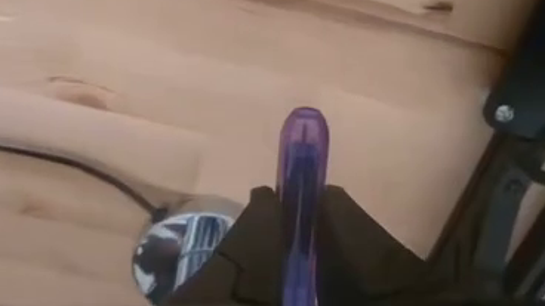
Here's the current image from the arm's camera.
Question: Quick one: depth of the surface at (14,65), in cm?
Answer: About 26.5cm.

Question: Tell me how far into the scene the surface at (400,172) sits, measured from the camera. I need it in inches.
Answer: That's 12.0in.

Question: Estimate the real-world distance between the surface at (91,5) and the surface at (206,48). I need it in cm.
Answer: Approximately 6.6cm.

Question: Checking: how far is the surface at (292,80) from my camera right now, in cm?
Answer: I'd estimate 27.3cm.

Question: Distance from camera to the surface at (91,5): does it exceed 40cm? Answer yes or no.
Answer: No.

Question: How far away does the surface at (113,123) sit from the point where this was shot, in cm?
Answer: Maybe 28.4cm.

